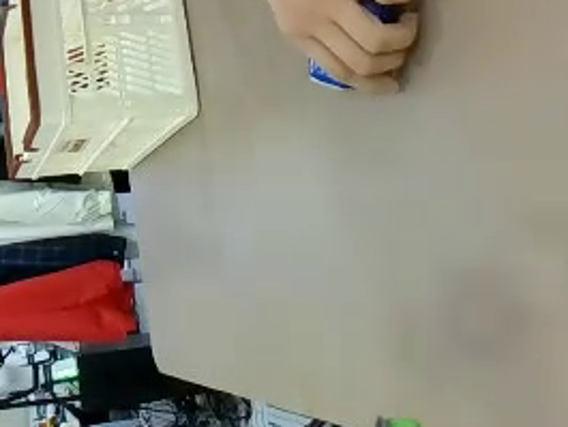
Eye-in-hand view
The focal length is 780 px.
Operator: Looking at this photo, is the basket at [95, 50] farther from the camera than pixel [361, 413]? (yes/no)
Robot: Yes.
Operator: Can you see whether pixel [69, 316] or pixel [172, 187] is farther from the camera?
Robot: Pixel [69, 316].
Operator: Assess if pixel [369, 284] is at a larger distance from the camera than pixel [487, 406]. (yes/no)
Robot: Yes.
